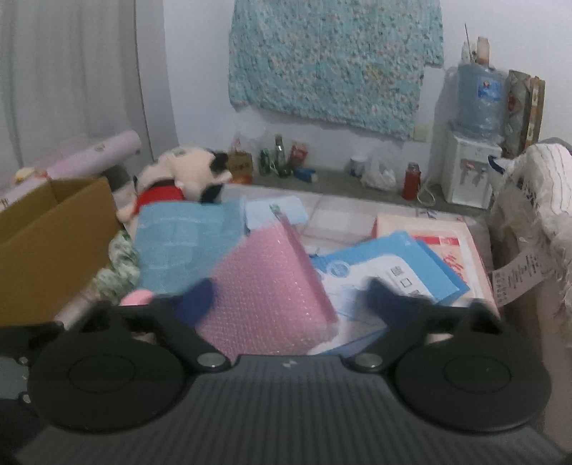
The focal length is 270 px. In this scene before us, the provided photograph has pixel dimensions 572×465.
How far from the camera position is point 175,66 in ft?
3.91

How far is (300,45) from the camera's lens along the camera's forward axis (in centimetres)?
130.9

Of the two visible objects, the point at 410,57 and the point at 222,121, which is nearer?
the point at 410,57

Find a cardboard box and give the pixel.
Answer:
(47, 236)

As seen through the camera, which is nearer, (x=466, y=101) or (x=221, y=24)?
(x=466, y=101)

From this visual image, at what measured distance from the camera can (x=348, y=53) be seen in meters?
1.23

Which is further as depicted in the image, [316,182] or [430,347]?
[316,182]

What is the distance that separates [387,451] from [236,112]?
187.6 cm

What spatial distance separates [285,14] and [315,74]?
0.48 metres

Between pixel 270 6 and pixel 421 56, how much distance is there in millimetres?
991

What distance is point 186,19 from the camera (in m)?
1.11

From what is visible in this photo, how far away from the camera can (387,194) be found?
1466mm

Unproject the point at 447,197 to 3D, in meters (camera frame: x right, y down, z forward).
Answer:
(0.814, -0.185, 1.220)

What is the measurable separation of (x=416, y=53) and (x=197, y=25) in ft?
4.31

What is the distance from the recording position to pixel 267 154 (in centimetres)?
169.0

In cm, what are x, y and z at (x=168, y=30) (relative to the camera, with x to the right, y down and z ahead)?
(-69.9, -114.0, 104.9)

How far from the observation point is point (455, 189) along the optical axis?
1123mm

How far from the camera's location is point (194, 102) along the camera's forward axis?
1.39 metres
